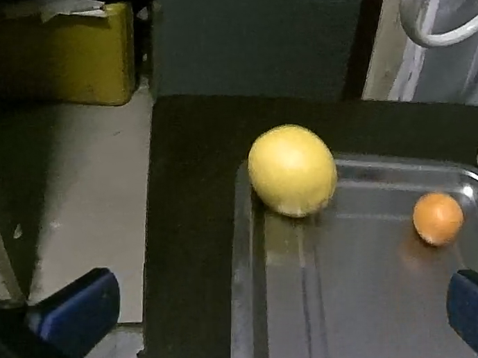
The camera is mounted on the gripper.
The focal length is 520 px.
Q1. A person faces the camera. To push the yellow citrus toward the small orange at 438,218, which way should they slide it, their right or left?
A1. Left.

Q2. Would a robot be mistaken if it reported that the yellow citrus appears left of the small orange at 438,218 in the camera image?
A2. No.

